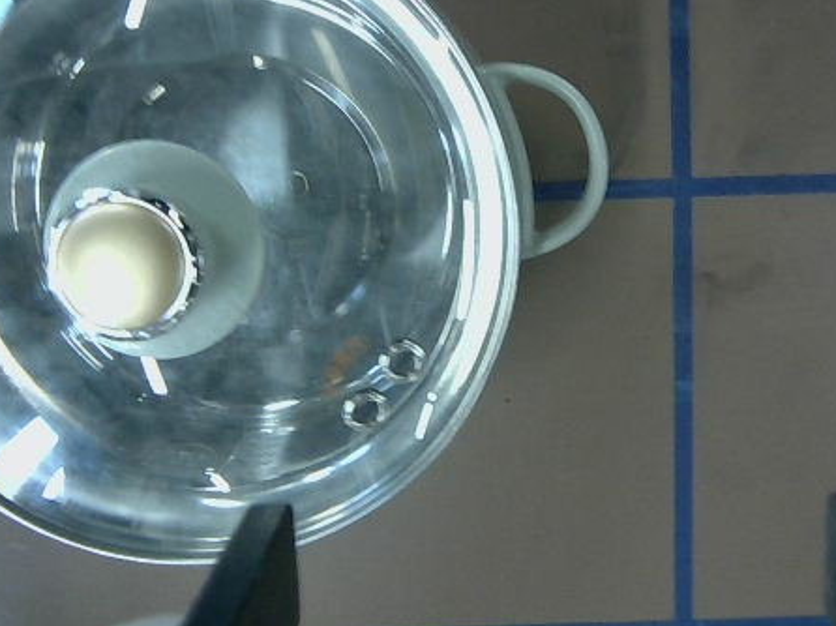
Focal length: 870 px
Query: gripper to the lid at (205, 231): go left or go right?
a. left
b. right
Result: a
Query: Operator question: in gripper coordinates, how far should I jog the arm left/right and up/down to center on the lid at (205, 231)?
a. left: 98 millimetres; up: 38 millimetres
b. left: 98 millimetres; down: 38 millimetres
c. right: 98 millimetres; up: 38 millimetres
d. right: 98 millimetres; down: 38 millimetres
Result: a
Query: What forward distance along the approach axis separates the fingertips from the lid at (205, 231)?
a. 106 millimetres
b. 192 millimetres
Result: a
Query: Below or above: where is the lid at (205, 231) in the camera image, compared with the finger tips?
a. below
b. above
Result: b
